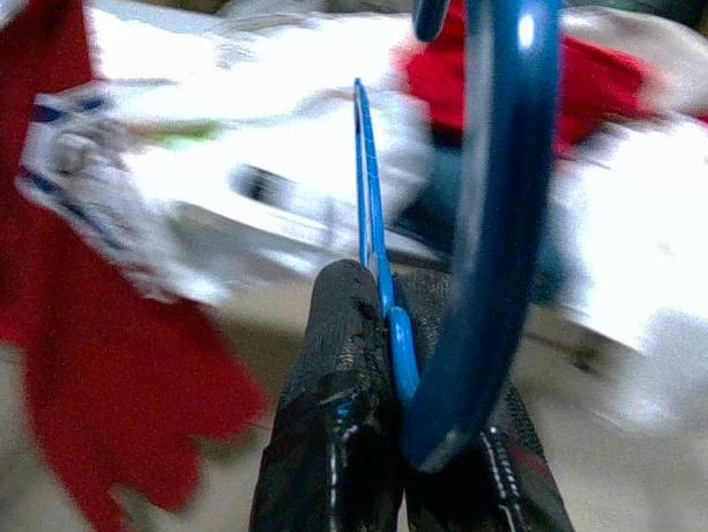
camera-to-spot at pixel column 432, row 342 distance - 6.7 cm.
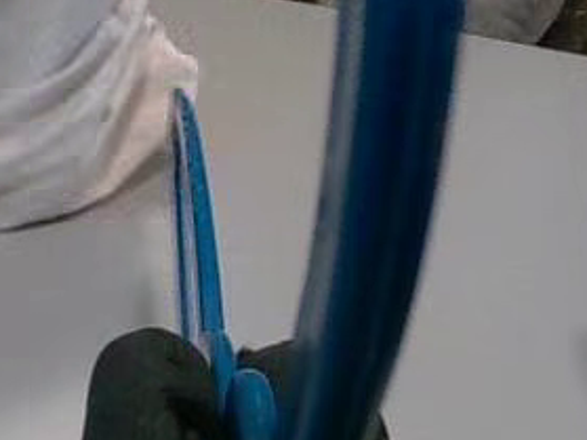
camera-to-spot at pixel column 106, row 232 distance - 37.3 cm.
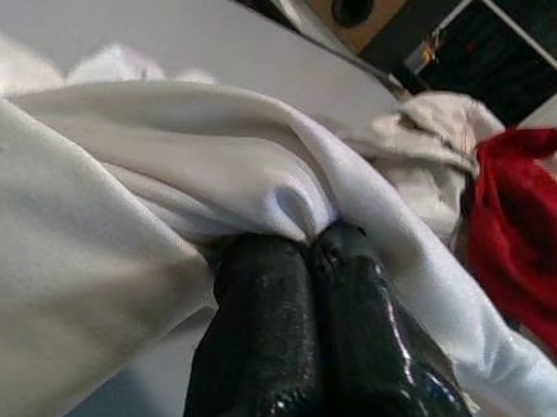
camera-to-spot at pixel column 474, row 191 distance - 45.7 cm.
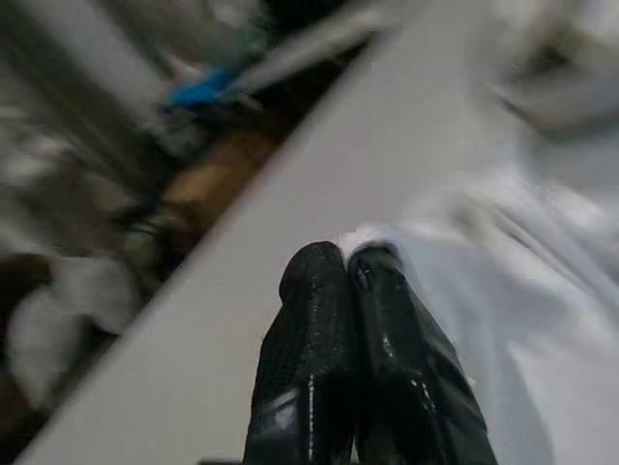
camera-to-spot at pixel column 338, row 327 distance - 6.5 cm.
